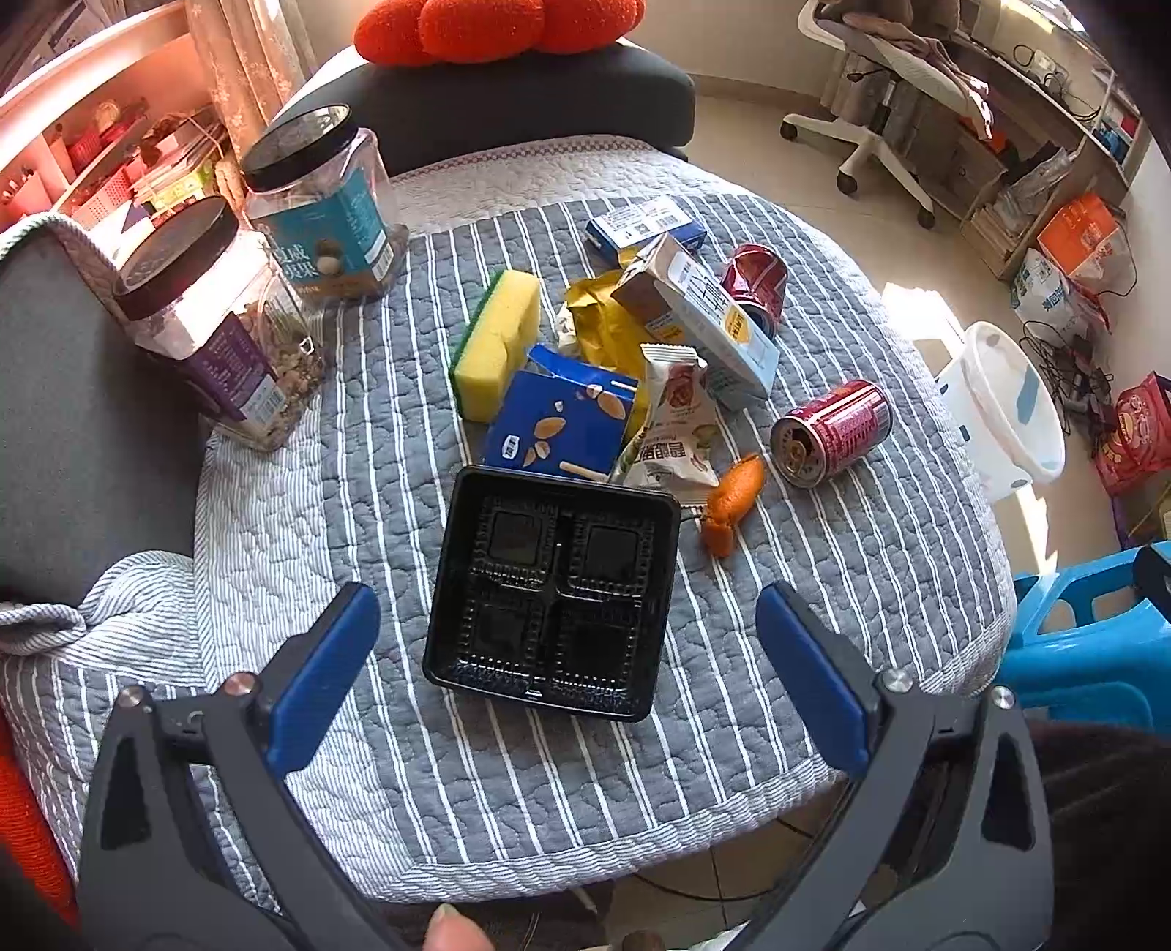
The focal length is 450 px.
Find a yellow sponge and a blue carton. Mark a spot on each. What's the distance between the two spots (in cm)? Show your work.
Yellow sponge: pixel (502, 331), depth ≈ 25.3 cm
Blue carton: pixel (563, 418), depth ≈ 25.1 cm
Offset in the image plane ≈ 6.2 cm
Depth offset = 25.3 - 25.1 = 0.2 cm
Straight-line distance = √(offset in the image plane² + depth offset²) = √(6.2² + 0.2²) = 6.2 cm
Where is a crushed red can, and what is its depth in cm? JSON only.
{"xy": [823, 437], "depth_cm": 23.8}
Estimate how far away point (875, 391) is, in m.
0.258
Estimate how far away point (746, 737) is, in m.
0.210
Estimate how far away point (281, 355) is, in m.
0.265
